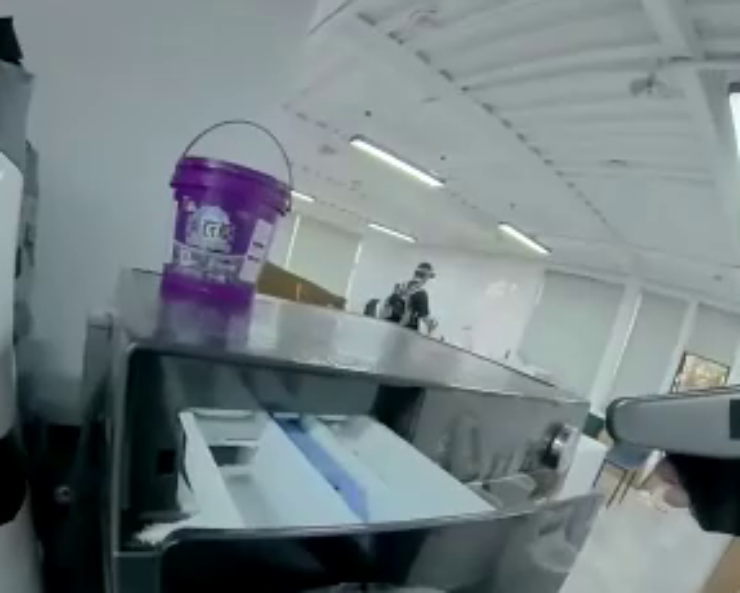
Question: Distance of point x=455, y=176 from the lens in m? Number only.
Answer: 4.5

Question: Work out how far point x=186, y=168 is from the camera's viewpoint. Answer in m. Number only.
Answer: 0.5

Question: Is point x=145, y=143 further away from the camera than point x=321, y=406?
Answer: Yes

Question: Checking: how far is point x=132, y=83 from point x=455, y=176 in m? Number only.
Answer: 3.7

